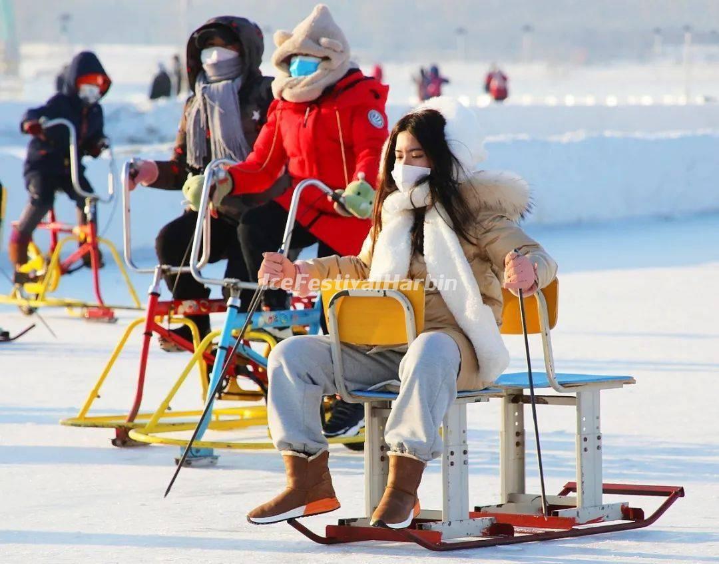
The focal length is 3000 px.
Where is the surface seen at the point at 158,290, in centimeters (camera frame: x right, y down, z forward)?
(-72, 3, 1074)

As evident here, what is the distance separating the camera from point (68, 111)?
21.1 m

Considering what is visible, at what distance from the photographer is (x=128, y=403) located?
13094 mm

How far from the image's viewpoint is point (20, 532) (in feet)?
26.4

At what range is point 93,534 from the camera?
8000mm

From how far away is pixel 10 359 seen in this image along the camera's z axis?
16406 millimetres

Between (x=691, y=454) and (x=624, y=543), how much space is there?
2932 mm

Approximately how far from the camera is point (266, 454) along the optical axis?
10906 mm

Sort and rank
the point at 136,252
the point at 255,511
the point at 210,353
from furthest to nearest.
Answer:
the point at 136,252 → the point at 210,353 → the point at 255,511

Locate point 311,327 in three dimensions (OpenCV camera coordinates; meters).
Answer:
(-0.17, 0.17, 10.87)

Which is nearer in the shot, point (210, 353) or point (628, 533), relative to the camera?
point (628, 533)

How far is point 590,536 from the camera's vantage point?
25.7ft

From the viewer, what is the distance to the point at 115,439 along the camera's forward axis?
36.5 feet

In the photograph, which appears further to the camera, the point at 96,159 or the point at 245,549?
the point at 96,159

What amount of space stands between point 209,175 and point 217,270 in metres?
17.1

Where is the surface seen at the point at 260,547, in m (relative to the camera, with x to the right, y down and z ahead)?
(-0.25, 0.67, 7.56)

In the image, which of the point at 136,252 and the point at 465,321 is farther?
the point at 136,252

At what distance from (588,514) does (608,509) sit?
0.52ft

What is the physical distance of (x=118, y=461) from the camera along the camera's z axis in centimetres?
1053

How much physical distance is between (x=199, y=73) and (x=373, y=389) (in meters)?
5.06

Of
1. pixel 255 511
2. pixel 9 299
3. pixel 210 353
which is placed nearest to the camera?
pixel 255 511

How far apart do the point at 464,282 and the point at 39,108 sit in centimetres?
1369

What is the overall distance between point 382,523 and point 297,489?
1.24 ft
